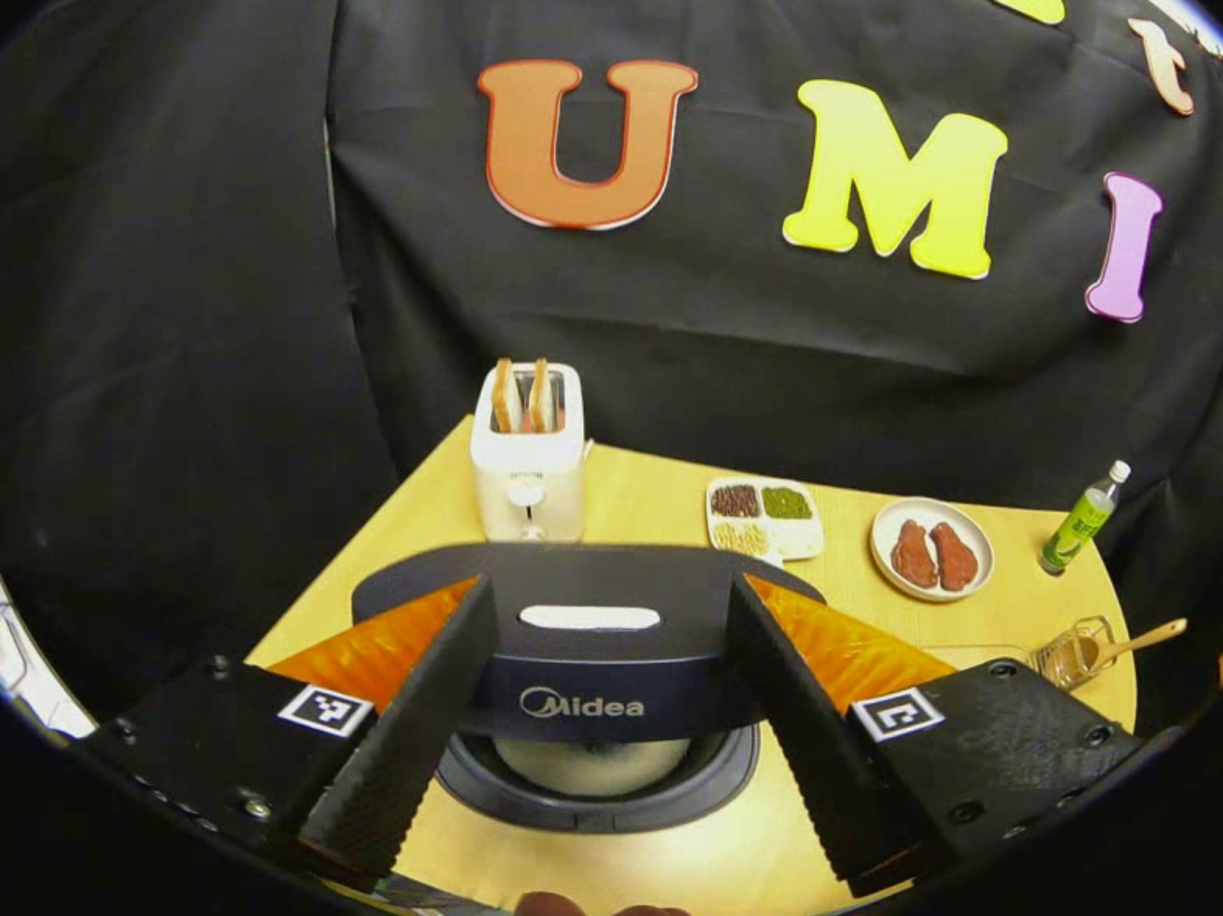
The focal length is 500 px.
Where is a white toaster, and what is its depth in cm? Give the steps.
Position in the image: (528, 461)
Endpoints: (470, 453), (585, 453)
Apparent size = 585 - 470 = 115 px
Physical size ≈ 11.3 cm
Depth = focal length · physical size / apparent size = 500 · 11.3 / 115 = 49.1 cm
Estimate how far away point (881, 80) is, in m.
0.500
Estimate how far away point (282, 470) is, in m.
0.700
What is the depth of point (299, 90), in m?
0.502
